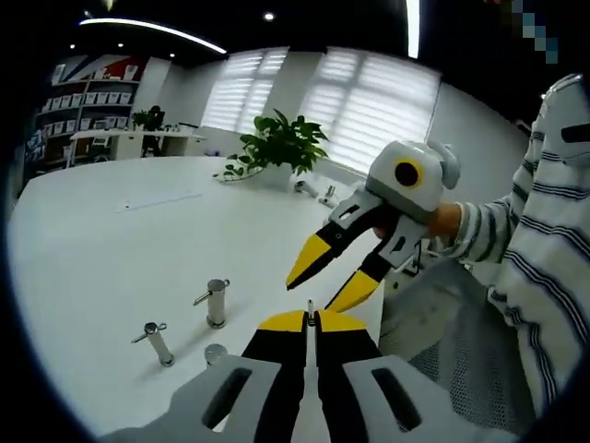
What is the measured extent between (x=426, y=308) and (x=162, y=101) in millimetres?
5955

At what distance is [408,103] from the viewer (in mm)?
1907

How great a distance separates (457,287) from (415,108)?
2554 millimetres

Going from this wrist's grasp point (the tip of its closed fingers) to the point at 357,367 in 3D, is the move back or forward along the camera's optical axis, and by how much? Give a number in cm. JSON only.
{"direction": "back", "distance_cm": 6.2}

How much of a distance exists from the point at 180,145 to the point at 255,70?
1887 mm

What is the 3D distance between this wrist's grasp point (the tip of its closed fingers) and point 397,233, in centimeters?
10.7

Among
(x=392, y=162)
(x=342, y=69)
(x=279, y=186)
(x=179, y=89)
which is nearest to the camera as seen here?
(x=392, y=162)

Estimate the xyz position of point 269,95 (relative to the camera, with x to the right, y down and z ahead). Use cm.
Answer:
(-62.4, -208.7, 259.1)

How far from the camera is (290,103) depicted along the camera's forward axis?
249.8cm

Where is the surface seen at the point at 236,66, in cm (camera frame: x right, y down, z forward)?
(-144.4, -317.8, 274.9)

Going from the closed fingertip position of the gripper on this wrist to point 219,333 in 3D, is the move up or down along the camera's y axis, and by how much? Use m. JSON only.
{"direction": "down", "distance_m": 0.070}

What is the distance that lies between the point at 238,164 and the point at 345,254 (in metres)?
0.625

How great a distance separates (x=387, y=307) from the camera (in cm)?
34.3

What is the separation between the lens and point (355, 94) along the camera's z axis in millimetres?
2138

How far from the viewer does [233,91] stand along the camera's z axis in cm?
286.9

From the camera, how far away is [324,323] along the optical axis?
0.090 metres

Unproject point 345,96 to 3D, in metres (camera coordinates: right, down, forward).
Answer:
(0.498, -1.747, 2.196)

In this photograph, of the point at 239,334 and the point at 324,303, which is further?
the point at 324,303

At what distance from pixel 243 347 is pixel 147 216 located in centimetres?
35.8

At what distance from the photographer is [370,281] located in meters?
0.141

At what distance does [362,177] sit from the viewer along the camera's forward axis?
232.1 cm

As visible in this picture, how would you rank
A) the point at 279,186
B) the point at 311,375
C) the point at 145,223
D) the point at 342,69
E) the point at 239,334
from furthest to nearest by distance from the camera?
the point at 342,69 → the point at 279,186 → the point at 145,223 → the point at 239,334 → the point at 311,375

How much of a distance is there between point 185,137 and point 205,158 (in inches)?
85.63

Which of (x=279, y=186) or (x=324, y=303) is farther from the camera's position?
(x=279, y=186)

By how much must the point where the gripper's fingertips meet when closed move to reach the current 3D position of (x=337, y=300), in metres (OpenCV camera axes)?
(0.018, -0.004, 0.019)

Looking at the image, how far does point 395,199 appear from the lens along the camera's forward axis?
17.6 centimetres

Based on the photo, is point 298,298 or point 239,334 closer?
point 239,334
